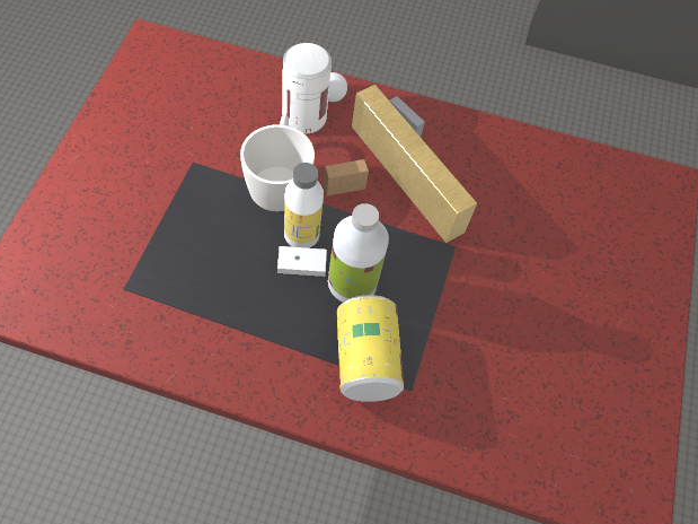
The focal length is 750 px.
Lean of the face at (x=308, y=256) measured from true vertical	90 degrees
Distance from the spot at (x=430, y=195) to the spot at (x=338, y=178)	12.5 cm
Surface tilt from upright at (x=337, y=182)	1 degree
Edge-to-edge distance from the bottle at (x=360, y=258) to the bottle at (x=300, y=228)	4.2 cm
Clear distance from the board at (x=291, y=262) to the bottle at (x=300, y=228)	0.5 cm
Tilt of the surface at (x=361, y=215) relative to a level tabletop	1 degree
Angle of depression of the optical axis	60 degrees
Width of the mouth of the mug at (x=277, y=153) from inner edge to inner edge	8.9 cm
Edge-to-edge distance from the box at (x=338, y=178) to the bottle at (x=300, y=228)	4.8 cm
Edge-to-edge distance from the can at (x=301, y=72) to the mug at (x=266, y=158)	1.7 cm
